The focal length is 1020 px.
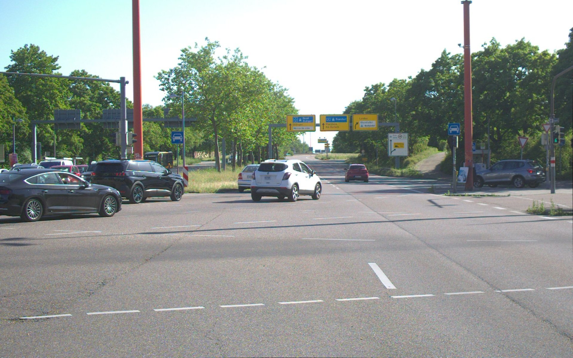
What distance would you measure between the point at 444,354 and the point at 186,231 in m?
14.4

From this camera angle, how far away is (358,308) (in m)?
11.0

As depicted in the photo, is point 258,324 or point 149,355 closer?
point 149,355

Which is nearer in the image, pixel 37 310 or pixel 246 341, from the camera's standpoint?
pixel 246 341

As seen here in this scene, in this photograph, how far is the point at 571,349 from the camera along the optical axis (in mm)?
8768

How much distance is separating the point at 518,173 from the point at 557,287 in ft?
158

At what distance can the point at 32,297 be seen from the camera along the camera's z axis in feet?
38.7

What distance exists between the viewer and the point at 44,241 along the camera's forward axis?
64.4 feet

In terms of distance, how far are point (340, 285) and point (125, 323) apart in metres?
3.78

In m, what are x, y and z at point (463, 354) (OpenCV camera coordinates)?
(1.48, 1.47, 8.44)

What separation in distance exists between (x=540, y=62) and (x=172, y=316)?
65.4 meters

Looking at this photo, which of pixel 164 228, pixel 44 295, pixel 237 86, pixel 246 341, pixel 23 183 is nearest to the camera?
pixel 246 341

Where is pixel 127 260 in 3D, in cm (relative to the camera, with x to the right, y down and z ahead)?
(-243, 132, 1587)

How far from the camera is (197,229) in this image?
23.2 meters

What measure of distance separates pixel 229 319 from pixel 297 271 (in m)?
4.18

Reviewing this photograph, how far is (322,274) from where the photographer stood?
46.4ft

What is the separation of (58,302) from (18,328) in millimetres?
1777

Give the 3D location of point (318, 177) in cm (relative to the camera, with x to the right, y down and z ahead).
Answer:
(138, 8, 4128)

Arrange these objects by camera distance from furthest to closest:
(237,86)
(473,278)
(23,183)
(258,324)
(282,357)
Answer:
(237,86)
(23,183)
(473,278)
(258,324)
(282,357)

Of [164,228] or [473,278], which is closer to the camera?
[473,278]

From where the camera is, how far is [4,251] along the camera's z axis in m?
17.6

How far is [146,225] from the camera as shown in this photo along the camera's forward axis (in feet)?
79.6

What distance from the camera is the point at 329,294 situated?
1206 cm
